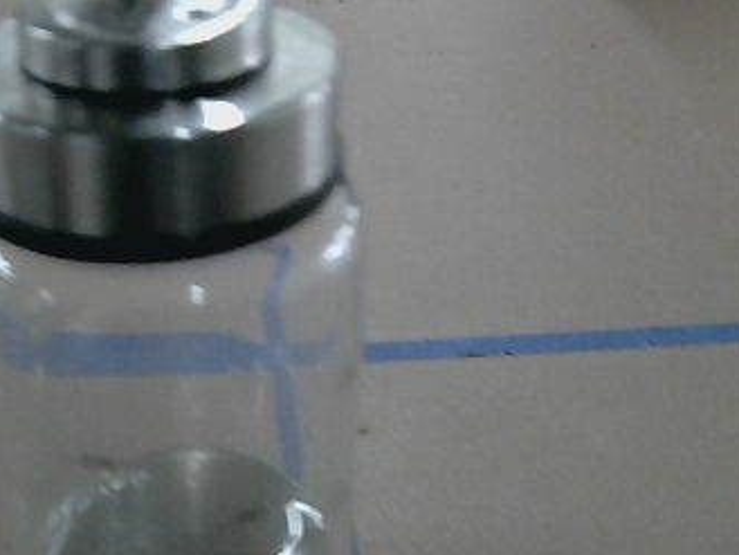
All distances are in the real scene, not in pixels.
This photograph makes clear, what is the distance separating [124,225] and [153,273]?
0.39 inches

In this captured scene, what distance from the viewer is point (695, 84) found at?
520 millimetres

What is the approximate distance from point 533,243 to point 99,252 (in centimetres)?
27.0

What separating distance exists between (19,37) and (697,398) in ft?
0.83

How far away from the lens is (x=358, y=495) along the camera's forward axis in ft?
0.96

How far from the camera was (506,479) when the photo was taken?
30.3cm

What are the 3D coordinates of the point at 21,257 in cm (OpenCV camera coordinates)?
(-5.2, -0.3, 15.0)

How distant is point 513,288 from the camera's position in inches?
14.85

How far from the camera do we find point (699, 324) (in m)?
0.37

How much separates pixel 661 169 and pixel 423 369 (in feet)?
0.56

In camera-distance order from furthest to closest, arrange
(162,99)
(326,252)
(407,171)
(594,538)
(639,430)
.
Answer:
(407,171), (639,430), (594,538), (326,252), (162,99)

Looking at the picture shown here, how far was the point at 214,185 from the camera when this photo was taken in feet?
0.50

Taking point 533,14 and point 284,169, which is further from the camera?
point 533,14

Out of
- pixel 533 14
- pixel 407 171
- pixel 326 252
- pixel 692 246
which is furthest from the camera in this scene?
pixel 533 14

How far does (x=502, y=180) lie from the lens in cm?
43.8

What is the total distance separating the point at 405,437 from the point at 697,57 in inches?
12.57

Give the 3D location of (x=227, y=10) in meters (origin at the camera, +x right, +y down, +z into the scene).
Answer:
(-0.022, -0.041, 0.157)

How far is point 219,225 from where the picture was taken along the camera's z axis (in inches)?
6.20

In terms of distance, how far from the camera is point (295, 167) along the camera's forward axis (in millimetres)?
168

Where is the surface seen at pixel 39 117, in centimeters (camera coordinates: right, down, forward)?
(-4.6, -2.2, 14.1)

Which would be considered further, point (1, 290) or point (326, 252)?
point (326, 252)
